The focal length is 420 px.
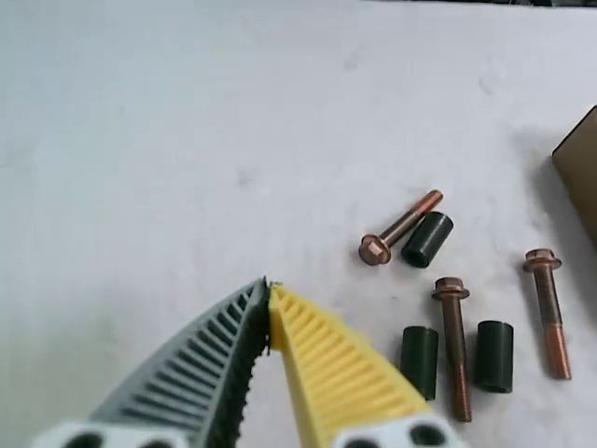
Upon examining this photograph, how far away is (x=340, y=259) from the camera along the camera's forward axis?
0.830ft

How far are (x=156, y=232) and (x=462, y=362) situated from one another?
18.6 centimetres

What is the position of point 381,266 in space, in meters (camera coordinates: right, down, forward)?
(0.049, 0.026, 0.253)

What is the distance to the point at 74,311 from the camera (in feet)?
0.74

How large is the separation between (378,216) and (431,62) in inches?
6.76

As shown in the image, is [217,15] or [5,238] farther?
[217,15]

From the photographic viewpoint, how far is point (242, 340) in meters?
0.10

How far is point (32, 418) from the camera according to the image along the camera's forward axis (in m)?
0.20

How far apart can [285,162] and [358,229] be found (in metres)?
0.07

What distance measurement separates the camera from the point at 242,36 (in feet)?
1.19

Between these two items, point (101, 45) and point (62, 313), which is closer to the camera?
point (62, 313)

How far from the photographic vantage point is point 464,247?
0.867 ft

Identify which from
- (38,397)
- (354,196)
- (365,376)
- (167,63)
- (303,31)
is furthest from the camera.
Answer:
(303,31)

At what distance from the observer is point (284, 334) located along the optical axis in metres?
0.11

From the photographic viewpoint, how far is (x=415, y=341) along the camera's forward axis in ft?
0.70

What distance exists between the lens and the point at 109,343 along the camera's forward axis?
218 mm

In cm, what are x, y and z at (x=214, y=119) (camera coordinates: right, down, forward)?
(-6.2, -7.5, 30.8)

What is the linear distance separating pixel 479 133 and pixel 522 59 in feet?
0.37

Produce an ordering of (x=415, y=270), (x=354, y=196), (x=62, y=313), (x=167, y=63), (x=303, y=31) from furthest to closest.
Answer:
1. (x=303, y=31)
2. (x=167, y=63)
3. (x=354, y=196)
4. (x=415, y=270)
5. (x=62, y=313)

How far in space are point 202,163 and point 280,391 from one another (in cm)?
15.5

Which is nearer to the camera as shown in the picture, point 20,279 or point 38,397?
point 38,397

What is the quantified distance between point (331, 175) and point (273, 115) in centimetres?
6.8

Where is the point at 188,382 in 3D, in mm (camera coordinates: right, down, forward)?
(-23, 33, 88)
